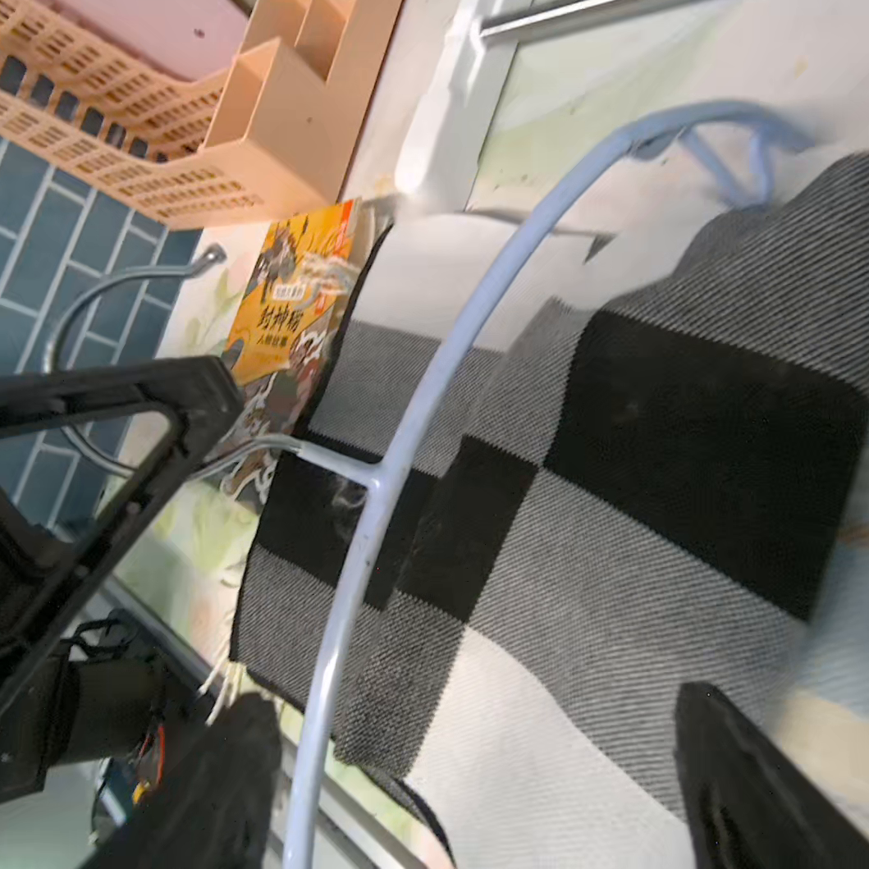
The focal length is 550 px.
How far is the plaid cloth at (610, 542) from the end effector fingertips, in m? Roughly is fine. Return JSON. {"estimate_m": 0.14}
